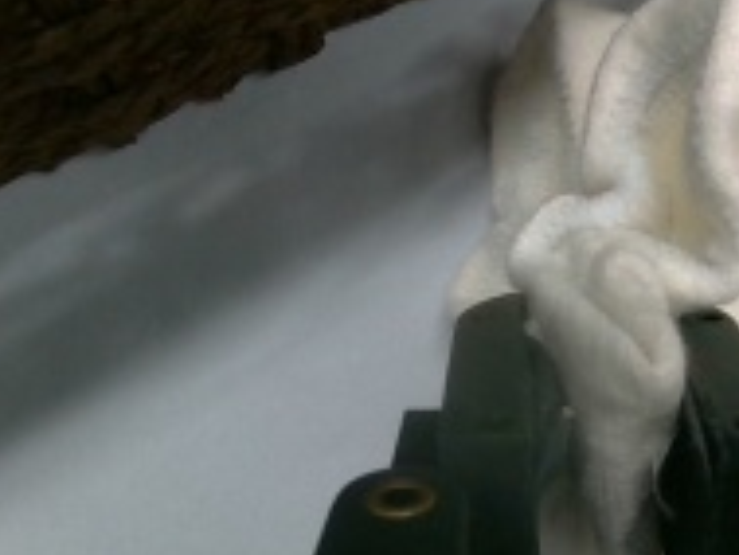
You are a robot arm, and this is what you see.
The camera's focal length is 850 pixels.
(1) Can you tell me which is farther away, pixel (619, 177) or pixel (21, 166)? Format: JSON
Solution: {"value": "pixel (21, 166)"}
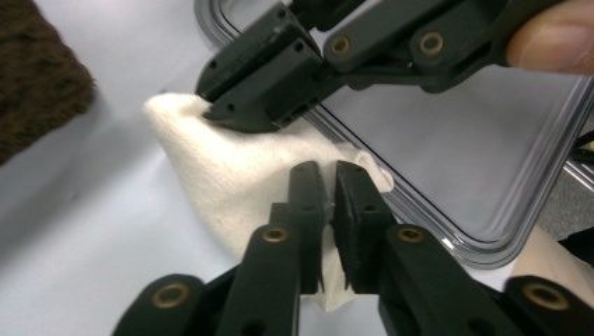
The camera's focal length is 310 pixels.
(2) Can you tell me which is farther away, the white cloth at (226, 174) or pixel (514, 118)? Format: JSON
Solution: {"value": "pixel (514, 118)"}
